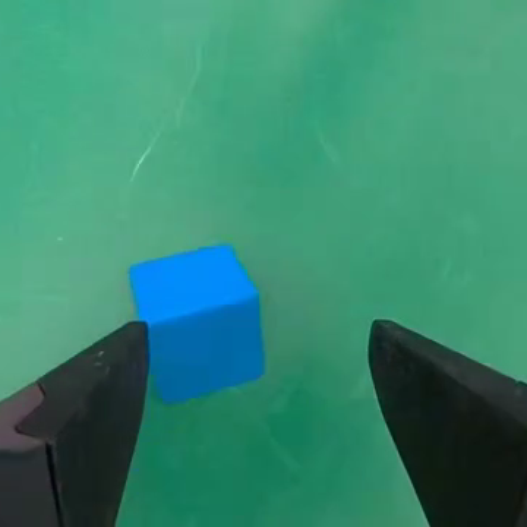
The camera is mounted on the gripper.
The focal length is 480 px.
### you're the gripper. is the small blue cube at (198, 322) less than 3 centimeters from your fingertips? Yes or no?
Yes.

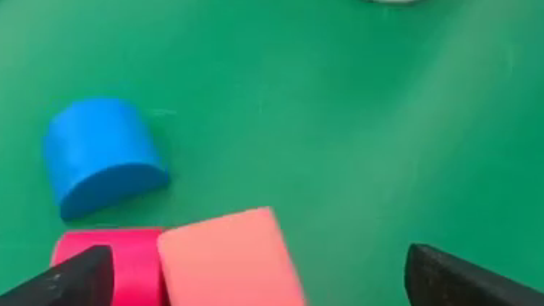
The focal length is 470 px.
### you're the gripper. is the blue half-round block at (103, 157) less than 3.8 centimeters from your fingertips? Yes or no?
No.

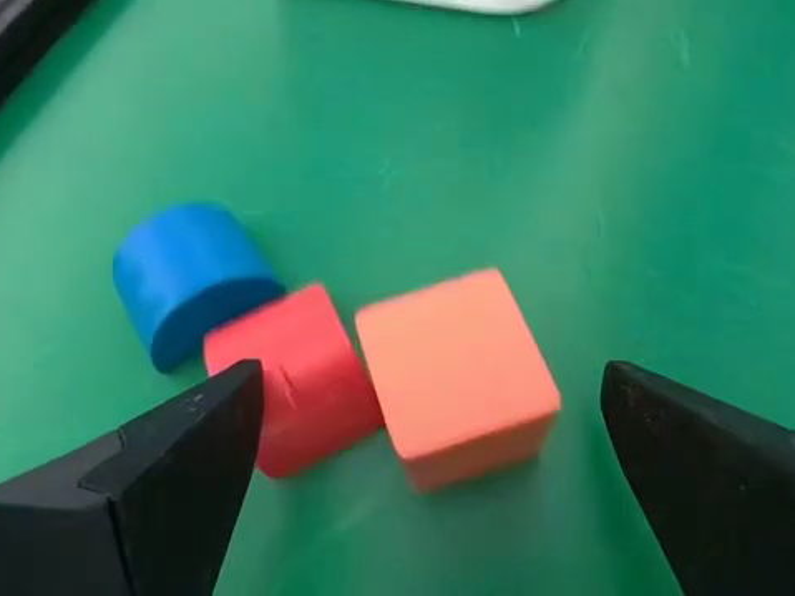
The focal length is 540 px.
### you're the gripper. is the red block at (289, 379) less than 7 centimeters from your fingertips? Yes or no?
Yes.

